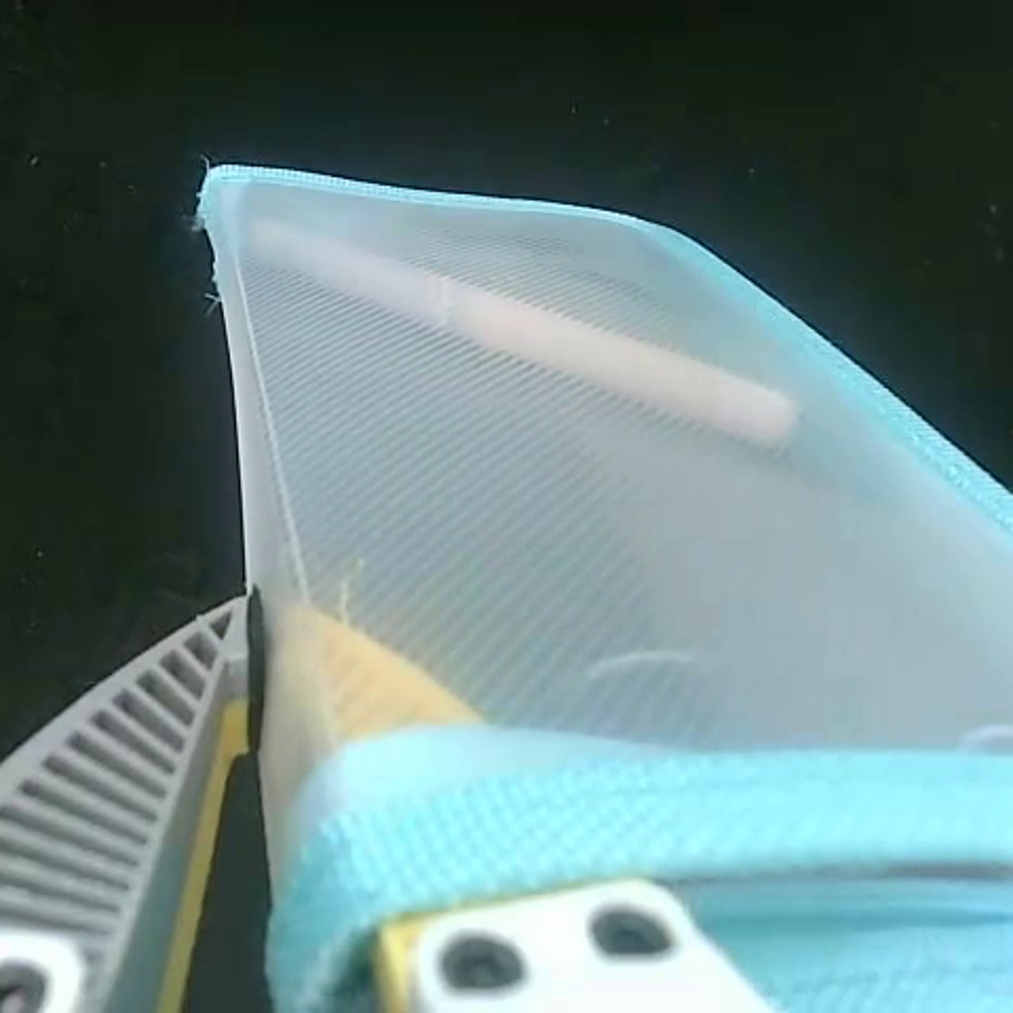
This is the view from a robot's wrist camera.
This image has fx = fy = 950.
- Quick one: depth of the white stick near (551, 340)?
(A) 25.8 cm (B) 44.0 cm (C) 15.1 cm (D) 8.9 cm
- A
